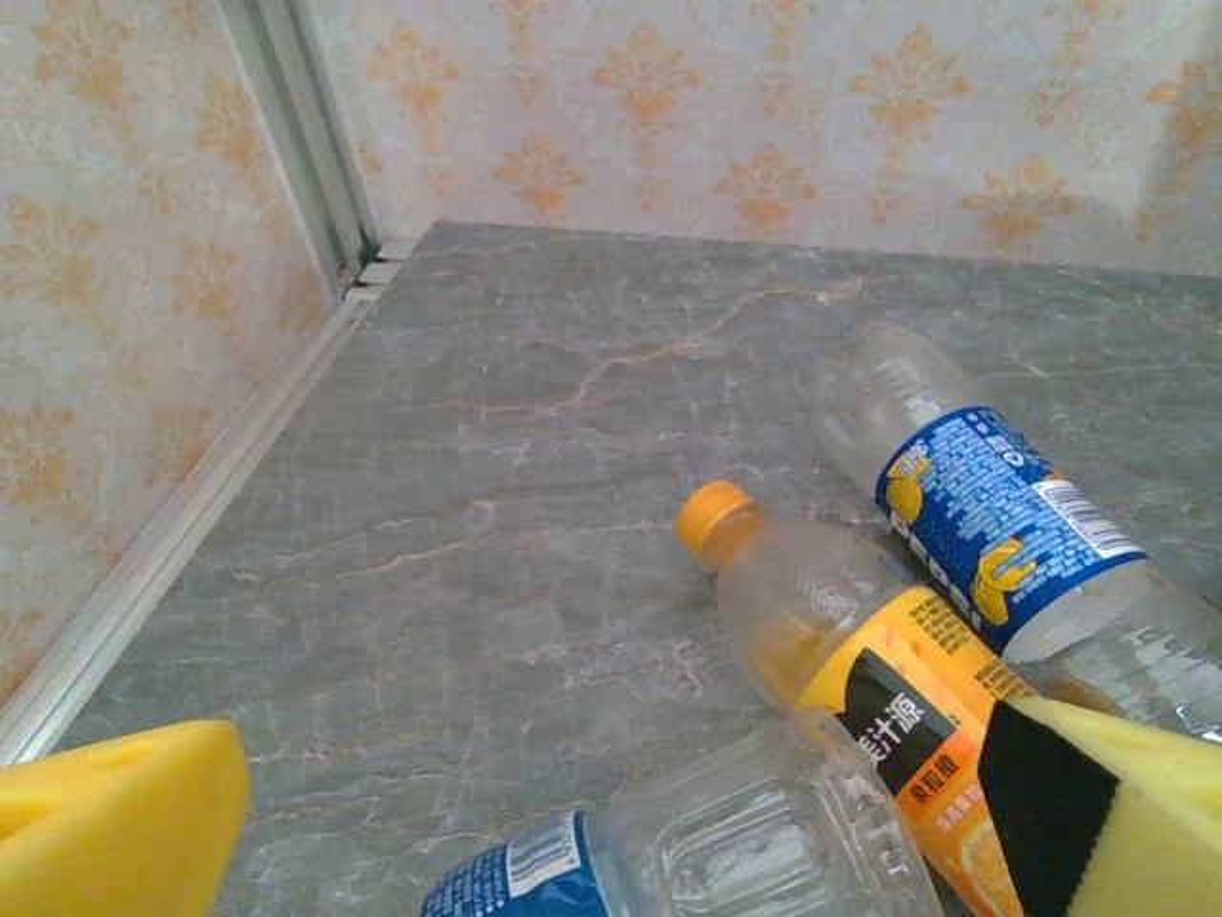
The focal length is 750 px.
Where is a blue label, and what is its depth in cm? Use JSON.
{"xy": [1003, 530], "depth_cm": 25.0}
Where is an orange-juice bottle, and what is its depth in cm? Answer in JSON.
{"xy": [829, 629], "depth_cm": 22.6}
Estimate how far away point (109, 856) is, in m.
0.071
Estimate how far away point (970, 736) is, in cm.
20.1
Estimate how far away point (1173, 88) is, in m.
0.368
